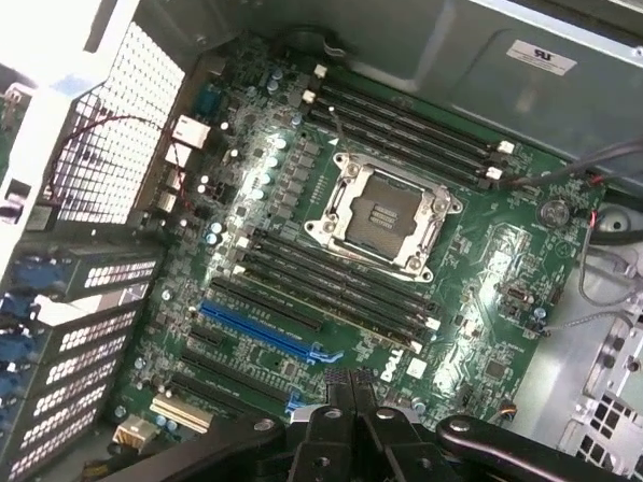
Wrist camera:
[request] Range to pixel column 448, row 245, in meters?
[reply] 0.318 m
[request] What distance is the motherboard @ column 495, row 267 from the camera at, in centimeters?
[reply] 31.6 cm
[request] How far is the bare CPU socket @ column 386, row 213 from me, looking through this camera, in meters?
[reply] 0.319 m
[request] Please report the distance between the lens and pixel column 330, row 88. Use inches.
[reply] 12.6 in
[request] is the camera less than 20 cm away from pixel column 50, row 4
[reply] no
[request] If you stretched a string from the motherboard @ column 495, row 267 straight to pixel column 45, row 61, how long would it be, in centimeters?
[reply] 39.5 cm
